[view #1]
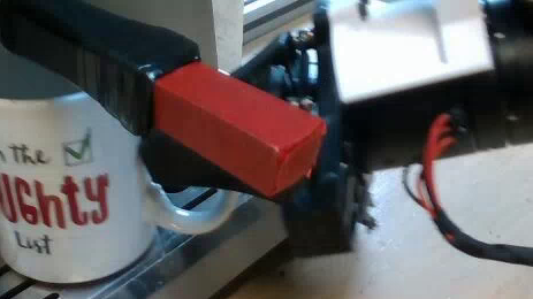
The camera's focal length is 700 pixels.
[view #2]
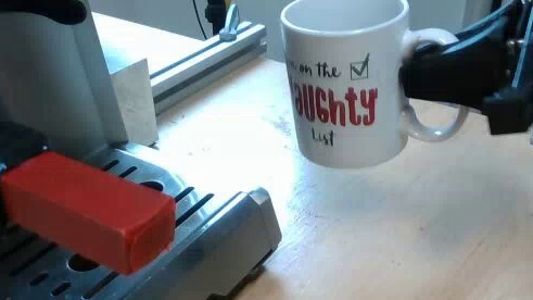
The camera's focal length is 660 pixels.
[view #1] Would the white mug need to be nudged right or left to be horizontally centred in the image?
right
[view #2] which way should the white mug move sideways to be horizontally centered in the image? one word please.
left
